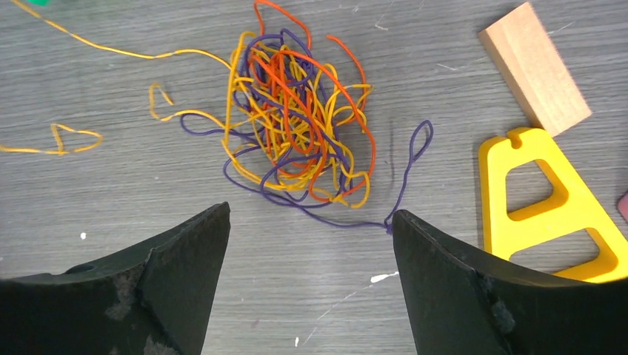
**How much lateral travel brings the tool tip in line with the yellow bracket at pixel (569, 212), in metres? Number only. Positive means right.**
+0.157

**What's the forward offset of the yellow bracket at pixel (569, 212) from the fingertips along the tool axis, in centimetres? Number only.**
2.5

